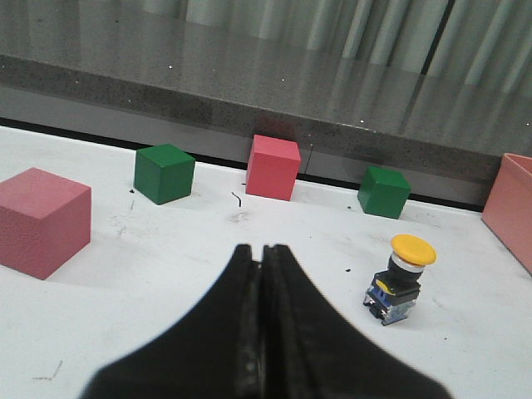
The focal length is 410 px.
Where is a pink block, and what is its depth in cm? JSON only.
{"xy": [45, 207], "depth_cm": 31.4}
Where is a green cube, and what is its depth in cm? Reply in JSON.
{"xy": [163, 168], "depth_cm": 43.6}
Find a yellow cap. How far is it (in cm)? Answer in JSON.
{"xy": [411, 248], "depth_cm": 34.6}
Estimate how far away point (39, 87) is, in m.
0.526
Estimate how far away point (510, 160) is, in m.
0.550
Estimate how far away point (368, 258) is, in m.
0.452
